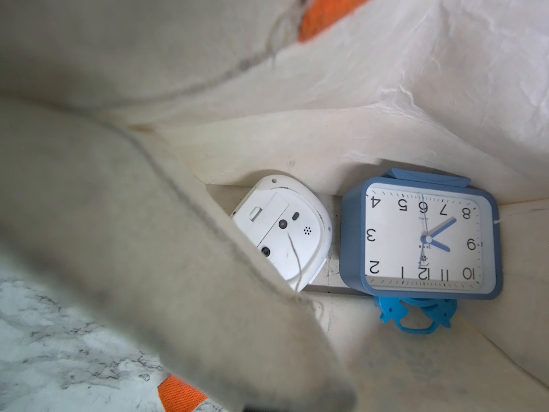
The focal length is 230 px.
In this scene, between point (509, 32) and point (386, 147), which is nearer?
point (509, 32)

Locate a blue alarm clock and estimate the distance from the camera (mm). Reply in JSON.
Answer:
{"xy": [422, 237], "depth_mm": 207}

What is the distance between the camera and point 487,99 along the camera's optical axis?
0.365 ft

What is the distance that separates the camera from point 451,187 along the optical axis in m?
0.21

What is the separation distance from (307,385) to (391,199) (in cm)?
17.8

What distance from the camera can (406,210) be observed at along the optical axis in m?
0.21

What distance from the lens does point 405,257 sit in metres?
0.20

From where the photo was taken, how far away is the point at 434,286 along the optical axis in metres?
0.21

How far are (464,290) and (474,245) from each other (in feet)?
0.14

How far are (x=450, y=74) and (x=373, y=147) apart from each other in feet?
0.27

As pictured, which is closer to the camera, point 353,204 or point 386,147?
point 386,147

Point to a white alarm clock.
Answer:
[283, 232]

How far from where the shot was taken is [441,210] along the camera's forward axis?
0.693 feet

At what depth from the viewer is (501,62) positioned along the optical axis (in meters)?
0.10

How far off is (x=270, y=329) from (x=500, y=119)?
6.46 inches

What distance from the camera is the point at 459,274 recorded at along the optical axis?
21.1 cm

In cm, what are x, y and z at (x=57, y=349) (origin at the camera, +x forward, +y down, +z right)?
(21.3, 12.0, -19.4)

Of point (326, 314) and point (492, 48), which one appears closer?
point (492, 48)

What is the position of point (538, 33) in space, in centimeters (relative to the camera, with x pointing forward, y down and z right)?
(8.4, -6.2, 10.1)
